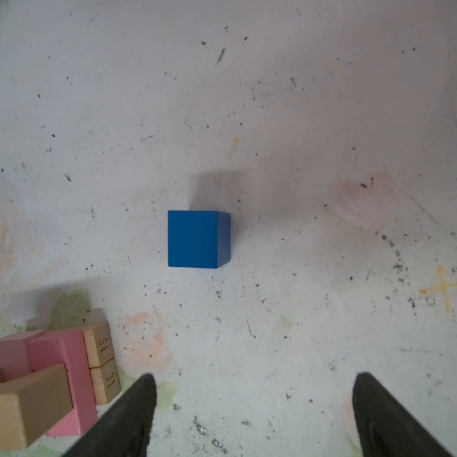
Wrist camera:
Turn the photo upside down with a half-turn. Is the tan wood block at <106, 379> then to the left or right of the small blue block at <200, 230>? right
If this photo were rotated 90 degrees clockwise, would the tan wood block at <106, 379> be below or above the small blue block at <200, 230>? above
